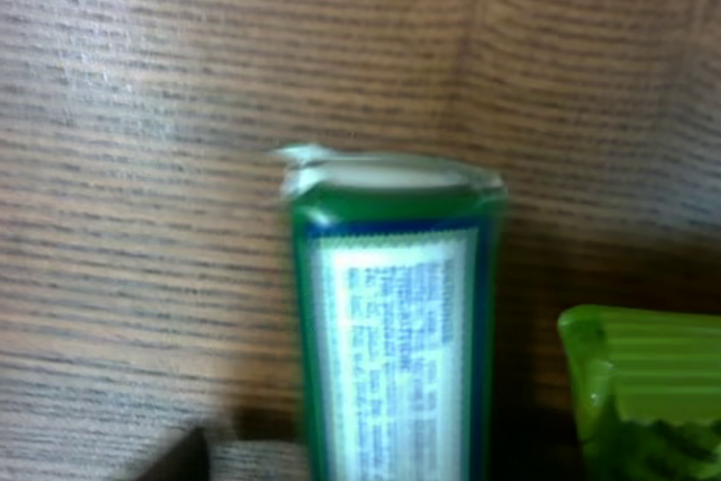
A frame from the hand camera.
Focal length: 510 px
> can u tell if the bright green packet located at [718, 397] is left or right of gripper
right
